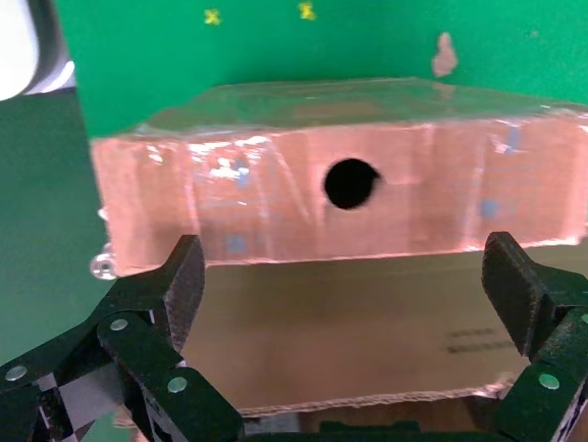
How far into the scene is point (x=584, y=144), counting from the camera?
The camera is 146 mm from point (x=584, y=144).
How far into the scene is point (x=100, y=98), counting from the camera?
The camera is 384 mm from point (x=100, y=98).
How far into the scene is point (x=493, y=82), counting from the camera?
The camera is 367 mm from point (x=493, y=82).
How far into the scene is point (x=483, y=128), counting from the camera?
The camera is 142 mm from point (x=483, y=128).
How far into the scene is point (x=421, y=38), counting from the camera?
The camera is 357 mm from point (x=421, y=38).
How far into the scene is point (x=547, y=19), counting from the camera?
The camera is 348 mm from point (x=547, y=19).
